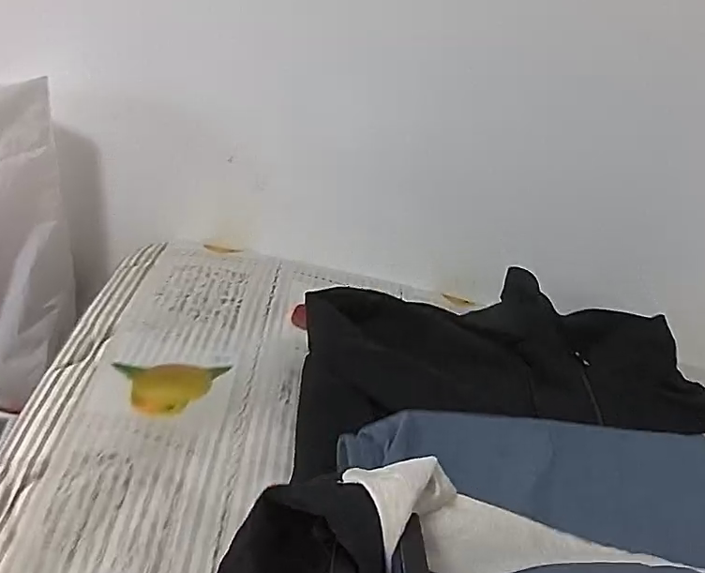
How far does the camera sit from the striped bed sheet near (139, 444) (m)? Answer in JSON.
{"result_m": 0.329}
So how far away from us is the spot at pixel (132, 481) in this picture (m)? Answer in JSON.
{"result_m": 0.303}
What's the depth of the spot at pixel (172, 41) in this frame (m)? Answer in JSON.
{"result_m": 0.482}
